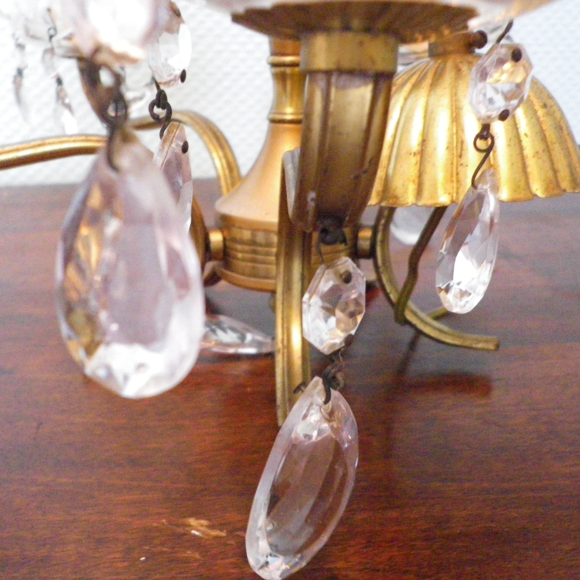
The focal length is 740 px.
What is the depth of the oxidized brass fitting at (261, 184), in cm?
22.9
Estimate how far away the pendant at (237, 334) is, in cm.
25.2
